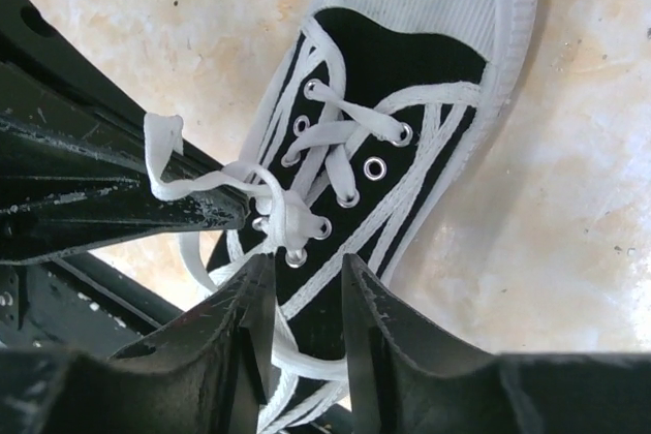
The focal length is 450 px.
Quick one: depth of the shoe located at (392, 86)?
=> 16.3 cm.
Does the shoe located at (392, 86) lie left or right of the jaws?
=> Right.
